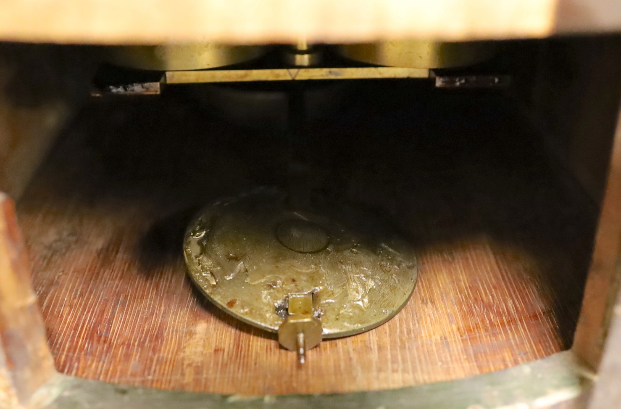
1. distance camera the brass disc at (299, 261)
396 mm
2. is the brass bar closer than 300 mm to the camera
no
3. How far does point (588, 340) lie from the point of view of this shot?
331 mm
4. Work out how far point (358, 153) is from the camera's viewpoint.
511 mm
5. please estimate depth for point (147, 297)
391 mm
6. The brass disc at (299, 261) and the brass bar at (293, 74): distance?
88 mm
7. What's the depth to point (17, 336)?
313 mm
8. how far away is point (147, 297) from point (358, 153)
176 mm
